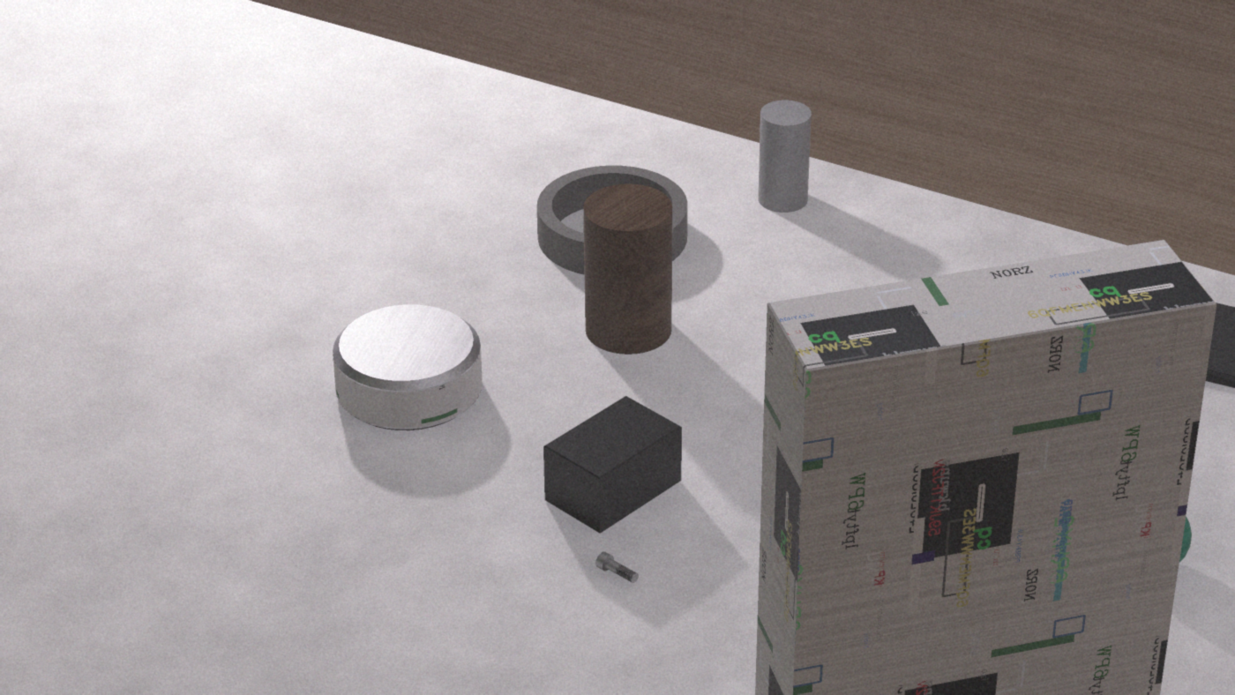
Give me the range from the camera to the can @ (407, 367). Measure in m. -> 1.54
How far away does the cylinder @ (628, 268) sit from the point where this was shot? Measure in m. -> 1.57
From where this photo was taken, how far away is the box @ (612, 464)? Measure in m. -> 1.46
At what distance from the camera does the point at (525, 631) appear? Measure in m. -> 1.40
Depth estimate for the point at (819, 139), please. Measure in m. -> 3.38
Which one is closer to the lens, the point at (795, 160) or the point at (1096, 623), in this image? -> point at (1096, 623)
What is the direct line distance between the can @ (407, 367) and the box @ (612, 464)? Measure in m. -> 0.15
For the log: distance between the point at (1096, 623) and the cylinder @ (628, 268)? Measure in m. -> 0.43
